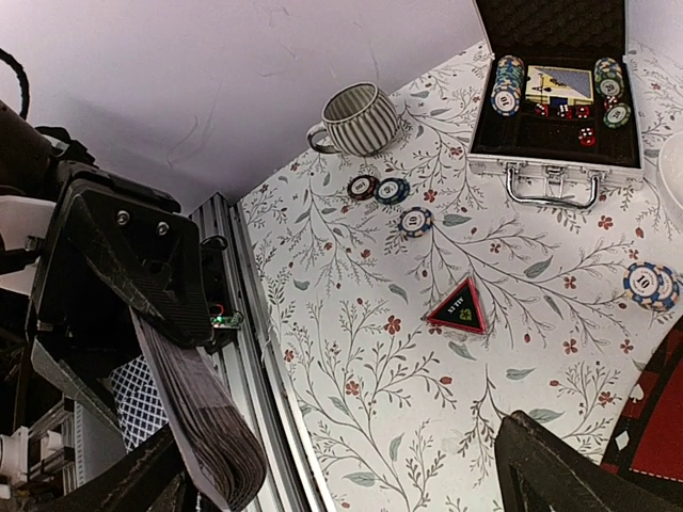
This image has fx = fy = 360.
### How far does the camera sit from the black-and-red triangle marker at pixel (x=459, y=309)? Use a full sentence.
The distance from the camera to the black-and-red triangle marker at pixel (x=459, y=309) is 33.8 centimetres.

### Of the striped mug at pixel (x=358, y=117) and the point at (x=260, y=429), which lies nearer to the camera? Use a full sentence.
Between the striped mug at pixel (x=358, y=117) and the point at (x=260, y=429), the lens is nearest to the point at (x=260, y=429).

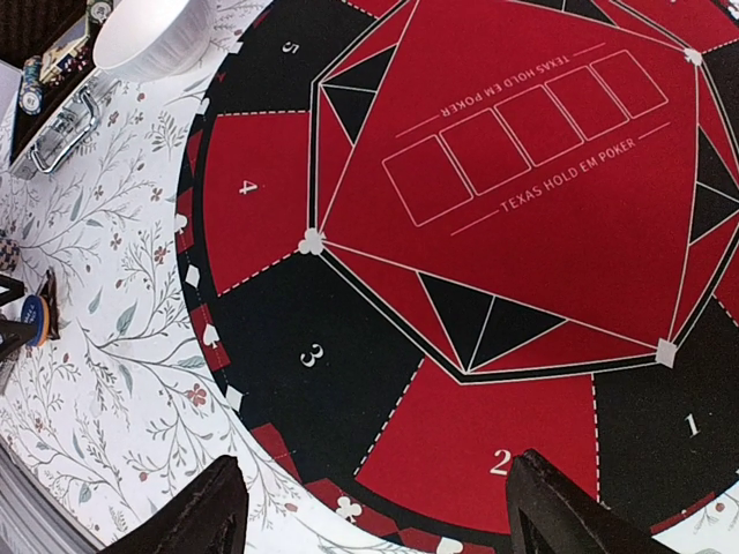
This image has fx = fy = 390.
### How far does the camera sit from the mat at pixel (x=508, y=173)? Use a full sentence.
The distance from the camera to the mat at pixel (x=508, y=173) is 20.0 centimetres.

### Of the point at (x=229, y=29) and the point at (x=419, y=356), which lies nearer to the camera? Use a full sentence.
Between the point at (x=229, y=29) and the point at (x=419, y=356), the lens is nearest to the point at (x=419, y=356).

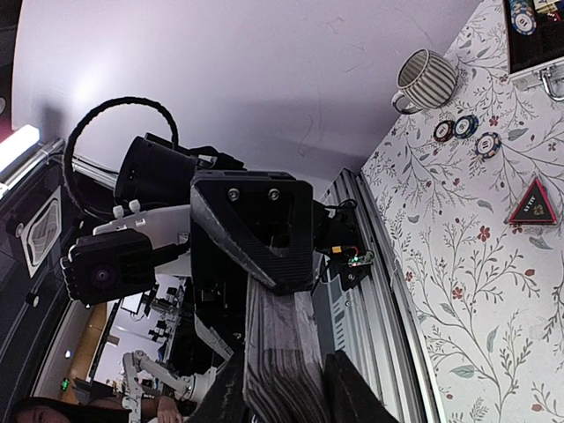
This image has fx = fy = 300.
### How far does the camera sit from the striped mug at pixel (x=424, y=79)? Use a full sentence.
The distance from the camera to the striped mug at pixel (x=424, y=79) is 41.0 centimetres.

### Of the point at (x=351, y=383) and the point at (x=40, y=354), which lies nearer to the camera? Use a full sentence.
Between the point at (x=351, y=383) and the point at (x=40, y=354), the lens is nearest to the point at (x=351, y=383).

